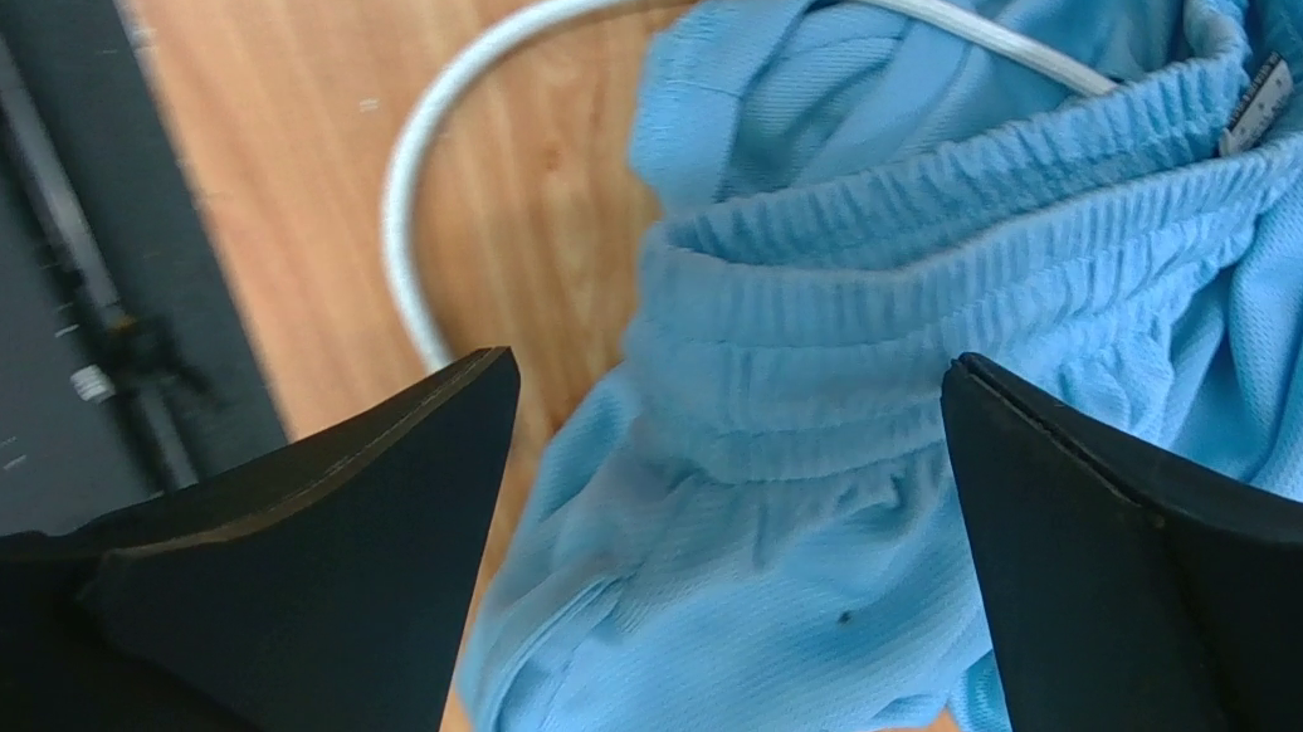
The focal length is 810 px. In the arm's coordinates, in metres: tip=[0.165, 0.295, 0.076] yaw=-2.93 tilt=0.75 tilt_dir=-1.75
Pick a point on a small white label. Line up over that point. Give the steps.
Small white label: at (1254, 115)
Going straight down, the gripper lands at: (716, 363)
Gap right in the picture ≈ 0.127 m
Gap up in the picture ≈ 0.045 m
Picture right, in the arm's axes = (cos(yaw), sin(yaw)) = (cos(-2.93), sin(-2.93)) = (-0.978, -0.210)
Picture up, in the arm's axes = (-sin(yaw), cos(yaw)) = (0.210, -0.978)
Move = gap right · picture right + gap up · picture up = 0.127 · (-0.978, -0.210) + 0.045 · (0.210, -0.978) = (-0.115, -0.071) m
New position = tip + move = (0.165, 0.295) + (-0.115, -0.071) = (0.050, 0.224) m
Length of the move = √((-0.115)² + (-0.071)²) = 0.135 m
Lined up to begin with (within 0.02 m)? 0.135 ≥ 0.02, so no
